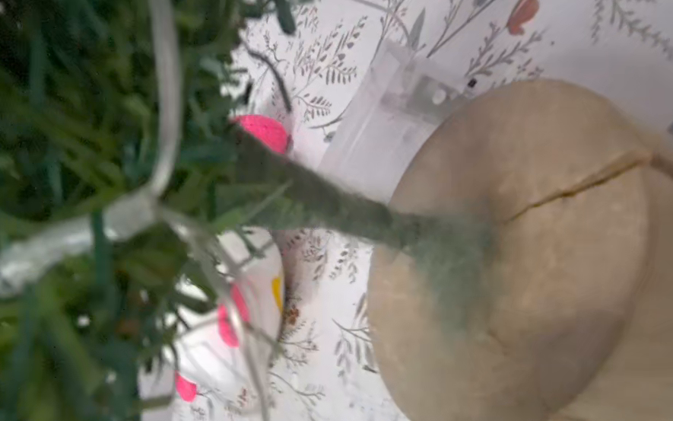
Need to know the nearer one: the spot at x=630, y=7 or the spot at x=671, y=282.
the spot at x=671, y=282
Need to know the nearer one: the spot at x=423, y=320 or the spot at x=585, y=198.
the spot at x=585, y=198
Work out how far the spot at x=523, y=317 is from the camera's viewpoint.
around 12.8 cm
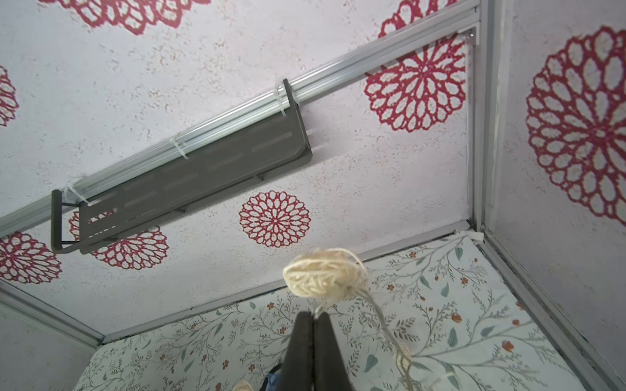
Work out how far the spot at x=103, y=146 is from the camera's viewpoint.
around 43.9 cm
